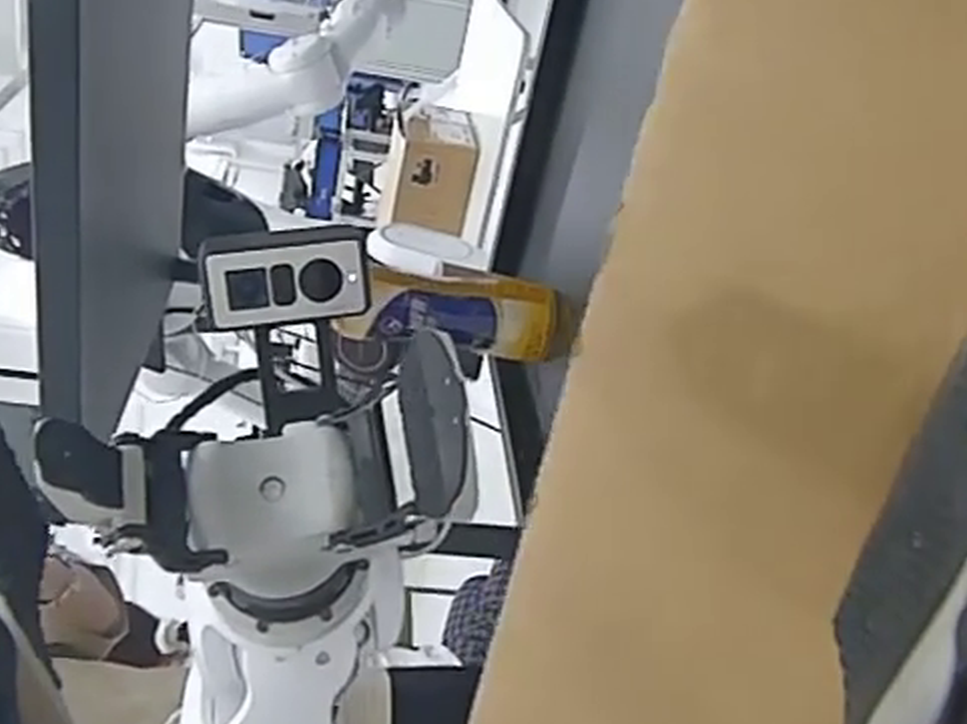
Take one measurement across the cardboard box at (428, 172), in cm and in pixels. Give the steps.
Actual size ≈ 21.4 cm
Edges: (420, 226), (439, 111)
Apparent size = √((439 - 420)² + (226 - 111)²) = 117 px
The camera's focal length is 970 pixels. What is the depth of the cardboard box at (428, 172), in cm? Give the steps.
Depth = focal length × actual size / apparent size = 970 × 21.4 / 117 = 177.4 cm
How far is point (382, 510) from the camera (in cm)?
31.7
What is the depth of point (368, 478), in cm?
32.4
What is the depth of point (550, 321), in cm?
77.6
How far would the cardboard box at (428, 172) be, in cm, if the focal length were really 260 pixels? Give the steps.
Depth = focal length × actual size / apparent size = 260 × 21.4 / 117 = 47.6 cm
